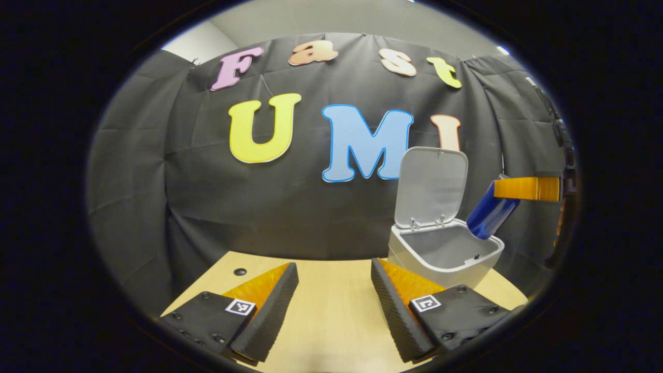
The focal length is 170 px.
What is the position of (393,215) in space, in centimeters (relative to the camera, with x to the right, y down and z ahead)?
(27.4, 12.2, 67.6)

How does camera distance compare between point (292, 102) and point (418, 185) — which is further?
point (292, 102)

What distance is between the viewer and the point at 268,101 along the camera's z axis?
619 millimetres

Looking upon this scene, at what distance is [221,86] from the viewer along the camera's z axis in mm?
596

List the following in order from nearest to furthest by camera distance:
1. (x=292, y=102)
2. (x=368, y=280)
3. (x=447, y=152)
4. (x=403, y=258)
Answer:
(x=403, y=258) → (x=447, y=152) → (x=368, y=280) → (x=292, y=102)

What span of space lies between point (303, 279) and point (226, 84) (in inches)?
45.89

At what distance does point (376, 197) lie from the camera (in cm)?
66.7

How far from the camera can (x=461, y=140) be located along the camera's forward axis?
0.64 metres

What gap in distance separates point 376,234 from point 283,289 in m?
0.65

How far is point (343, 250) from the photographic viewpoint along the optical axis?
693 millimetres

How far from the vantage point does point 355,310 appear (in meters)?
0.38

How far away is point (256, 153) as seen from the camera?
0.64 meters

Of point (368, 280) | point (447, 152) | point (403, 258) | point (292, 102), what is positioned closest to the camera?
point (403, 258)

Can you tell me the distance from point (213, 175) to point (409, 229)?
827 millimetres

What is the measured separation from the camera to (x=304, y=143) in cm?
64.0

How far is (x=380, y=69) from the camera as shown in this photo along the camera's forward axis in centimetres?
60.8

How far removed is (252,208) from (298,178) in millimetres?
253

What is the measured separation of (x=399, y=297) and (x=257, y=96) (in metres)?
0.88

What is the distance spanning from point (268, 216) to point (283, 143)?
0.36m

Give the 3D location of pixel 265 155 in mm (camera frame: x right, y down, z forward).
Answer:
(-267, -166, 637)

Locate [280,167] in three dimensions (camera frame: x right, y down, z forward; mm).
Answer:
(-201, -106, 647)

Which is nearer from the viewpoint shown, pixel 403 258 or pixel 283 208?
pixel 403 258

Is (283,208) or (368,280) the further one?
(283,208)
